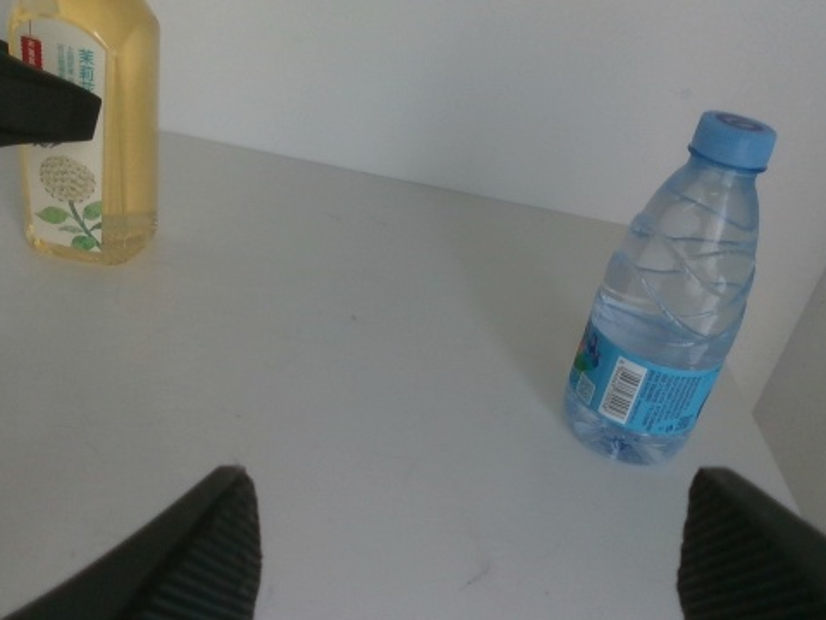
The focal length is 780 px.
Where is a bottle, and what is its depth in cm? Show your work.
Location: (682, 267)
Edge pixels: (610, 457), (743, 117)
Size in the image = √((743 - 610)² + (457 - 117)²) = 365 px
Actual size ≈ 17.2 cm
Depth = focal length × actual size / size in the image = 780 × 17.2 / 365 = 36.8 cm
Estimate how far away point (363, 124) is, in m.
0.616
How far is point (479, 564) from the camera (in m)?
0.320
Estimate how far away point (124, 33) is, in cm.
38.3
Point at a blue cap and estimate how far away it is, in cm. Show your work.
Location: (735, 138)
Edge pixels: (697, 128), (770, 153)
Size in the image = √((770 - 697)² + (153 - 128)²) = 77 px
Actual size ≈ 3.1 cm
Depth = focal length × actual size / size in the image = 780 × 3.1 / 77 = 31.4 cm
